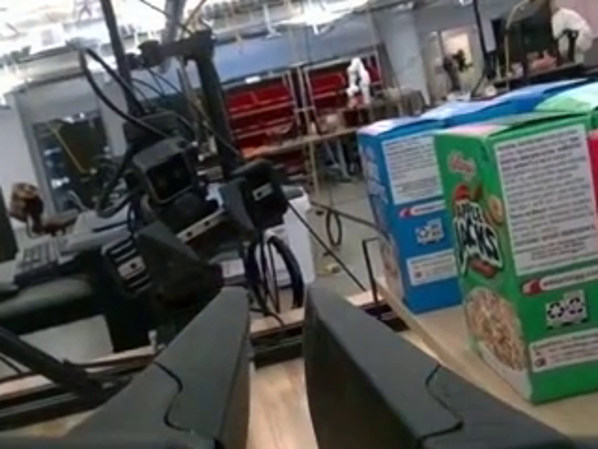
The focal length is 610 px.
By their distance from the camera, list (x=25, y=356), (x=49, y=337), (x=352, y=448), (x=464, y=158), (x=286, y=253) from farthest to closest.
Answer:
(x=286, y=253) → (x=49, y=337) → (x=25, y=356) → (x=464, y=158) → (x=352, y=448)

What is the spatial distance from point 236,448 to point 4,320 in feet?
3.555

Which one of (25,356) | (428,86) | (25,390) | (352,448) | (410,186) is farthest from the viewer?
(428,86)

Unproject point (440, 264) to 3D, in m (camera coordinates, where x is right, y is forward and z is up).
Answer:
(0.090, 0.406, -0.026)

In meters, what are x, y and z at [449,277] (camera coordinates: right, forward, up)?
(0.096, 0.408, -0.034)

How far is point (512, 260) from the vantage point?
0.266 meters

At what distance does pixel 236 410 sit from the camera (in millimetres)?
74

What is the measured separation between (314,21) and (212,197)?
4.893m

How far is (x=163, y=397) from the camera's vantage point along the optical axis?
0.065 metres

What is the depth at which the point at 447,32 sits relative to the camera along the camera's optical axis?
5427 mm

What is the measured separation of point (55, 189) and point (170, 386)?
18.474 feet

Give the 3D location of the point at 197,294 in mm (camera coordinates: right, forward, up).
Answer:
(-124, 716, -84)

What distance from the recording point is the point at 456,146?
11.44 inches

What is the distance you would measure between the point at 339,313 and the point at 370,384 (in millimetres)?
22

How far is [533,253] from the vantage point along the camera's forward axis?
10.40 inches

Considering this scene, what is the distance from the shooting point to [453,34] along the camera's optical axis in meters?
5.445

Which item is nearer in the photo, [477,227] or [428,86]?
[477,227]

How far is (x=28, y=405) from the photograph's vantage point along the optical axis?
0.710 meters

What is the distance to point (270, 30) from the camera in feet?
16.782

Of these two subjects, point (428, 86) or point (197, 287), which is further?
point (428, 86)

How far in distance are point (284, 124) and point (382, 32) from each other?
3.787 feet

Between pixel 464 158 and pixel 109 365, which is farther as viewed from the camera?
pixel 109 365

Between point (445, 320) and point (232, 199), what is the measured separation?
253mm
